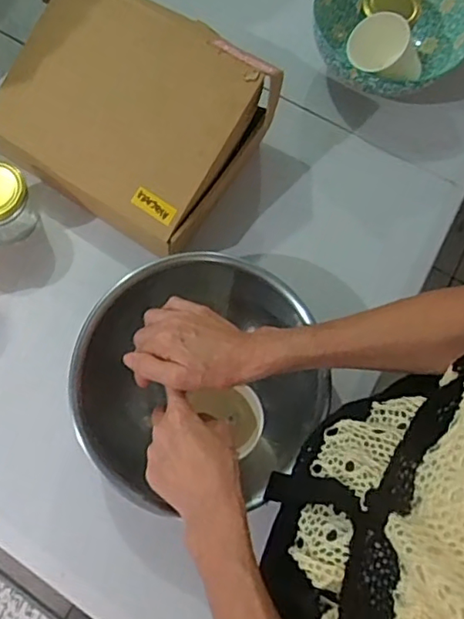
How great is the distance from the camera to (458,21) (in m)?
0.70

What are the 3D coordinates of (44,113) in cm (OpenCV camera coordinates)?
(-20.4, -21.3, 57.6)

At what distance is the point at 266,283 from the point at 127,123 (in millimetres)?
227

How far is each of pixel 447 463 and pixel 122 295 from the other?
1.073 feet

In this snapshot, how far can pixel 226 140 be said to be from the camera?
0.57 m

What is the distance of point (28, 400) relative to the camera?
611mm

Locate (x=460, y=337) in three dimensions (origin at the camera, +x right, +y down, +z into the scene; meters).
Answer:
(0.170, 0.017, 0.441)

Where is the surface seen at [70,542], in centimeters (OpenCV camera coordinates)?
(-15.6, 21.7, 57.5)

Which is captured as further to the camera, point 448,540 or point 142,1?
point 142,1

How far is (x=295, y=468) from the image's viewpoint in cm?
50.1

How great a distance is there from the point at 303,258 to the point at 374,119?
0.23 meters

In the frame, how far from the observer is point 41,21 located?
0.57 metres

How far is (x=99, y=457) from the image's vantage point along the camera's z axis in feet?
1.70

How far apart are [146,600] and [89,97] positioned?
0.50 meters

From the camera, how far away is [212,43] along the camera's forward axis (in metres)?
0.56

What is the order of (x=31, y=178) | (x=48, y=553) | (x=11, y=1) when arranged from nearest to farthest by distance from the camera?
1. (x=48, y=553)
2. (x=31, y=178)
3. (x=11, y=1)

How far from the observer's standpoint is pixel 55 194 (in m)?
0.66

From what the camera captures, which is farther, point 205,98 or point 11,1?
point 11,1

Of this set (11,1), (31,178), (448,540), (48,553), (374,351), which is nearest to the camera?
(448,540)

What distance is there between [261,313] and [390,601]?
12.36 inches

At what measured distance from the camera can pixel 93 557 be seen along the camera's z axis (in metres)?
0.57

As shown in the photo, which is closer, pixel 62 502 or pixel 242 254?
pixel 62 502

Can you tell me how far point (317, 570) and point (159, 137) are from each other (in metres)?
0.42
